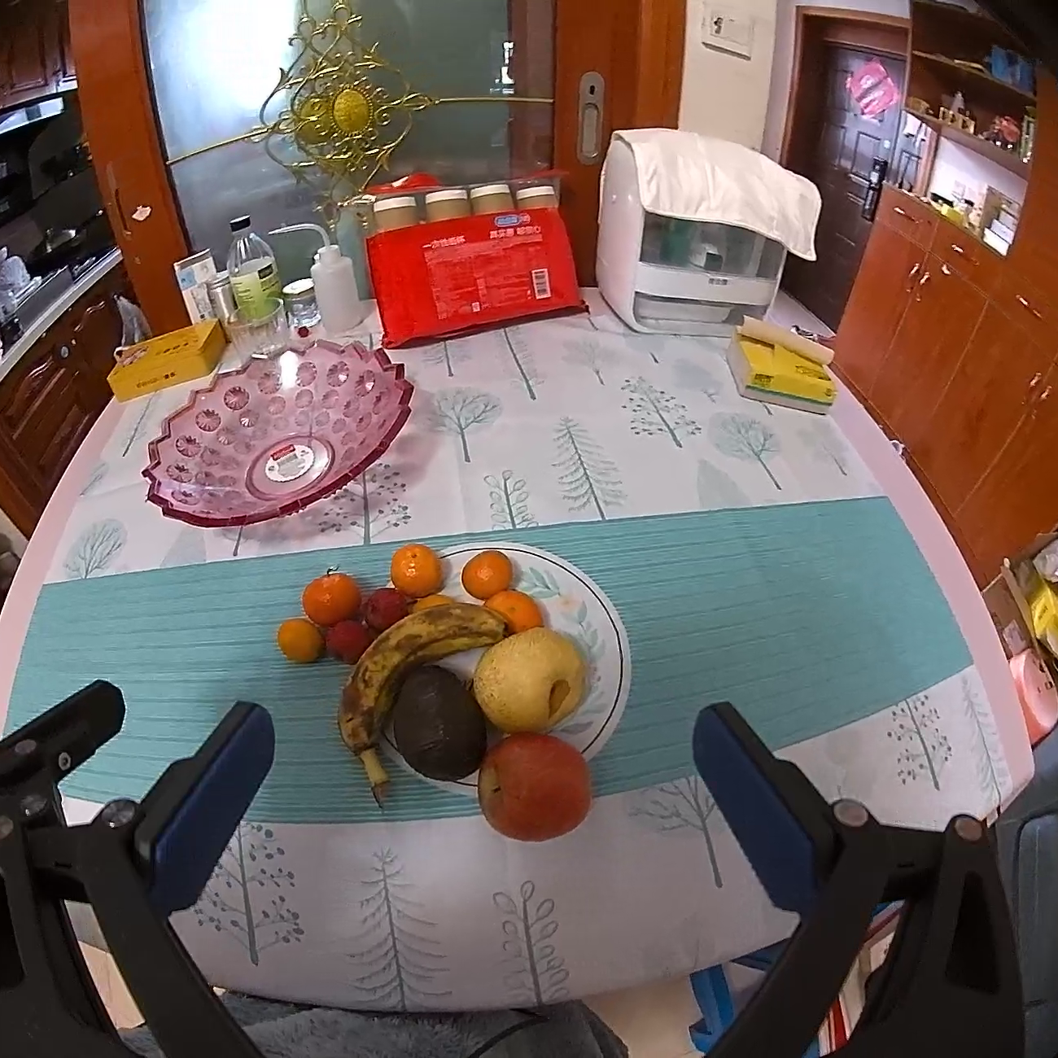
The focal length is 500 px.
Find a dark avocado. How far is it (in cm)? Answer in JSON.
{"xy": [438, 723], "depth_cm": 28.5}
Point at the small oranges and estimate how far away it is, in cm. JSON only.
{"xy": [330, 598], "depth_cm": 35.0}
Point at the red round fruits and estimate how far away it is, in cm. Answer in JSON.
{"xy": [387, 607], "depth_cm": 35.5}
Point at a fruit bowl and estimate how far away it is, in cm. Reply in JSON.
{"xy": [277, 443], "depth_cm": 50.3}
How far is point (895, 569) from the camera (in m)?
0.39
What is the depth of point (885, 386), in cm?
151.4
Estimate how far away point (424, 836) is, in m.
0.28
